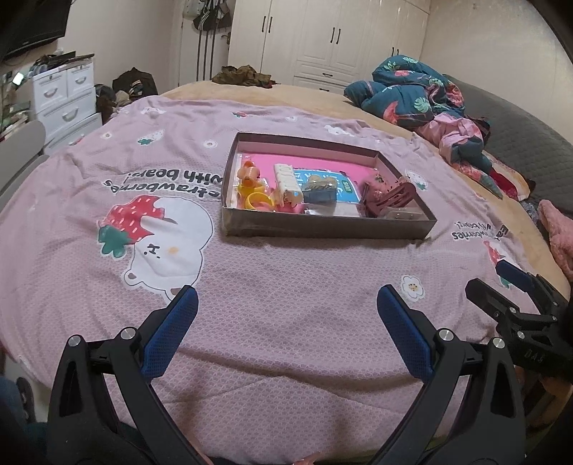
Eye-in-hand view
Q1. Distance of the white strip @ (x=286, y=176) from the lens?
A1. around 281 millimeters

Q2. Which sits in front relative to the camera, the pink bedspread @ (x=286, y=322) or the blue card @ (x=344, y=193)?
A2. the pink bedspread

Q3. Which of the spot at pixel (x=289, y=193) and the spot at pixel (x=410, y=172) is at the greater distance from the camera?
A3. the spot at pixel (x=410, y=172)

Q4. From this vantage point, how far off is the spot at pixel (x=335, y=385)?
A4. around 135 millimeters

Q5. how far is the spot at pixel (x=410, y=172) from the blue card @ (x=344, y=193) in real life
A5. around 242 millimeters

Q6. What's the camera's distance to the spot at pixel (x=437, y=114)?
A6. around 855 millimeters

Q7. What's the range from the camera to the spot at pixel (x=237, y=226)?
A7. around 236 millimeters

Q8. Ranking the spot at pixel (x=265, y=249) and the spot at pixel (x=409, y=164) by distance from the camera, which comes out farther?
A8. the spot at pixel (x=409, y=164)

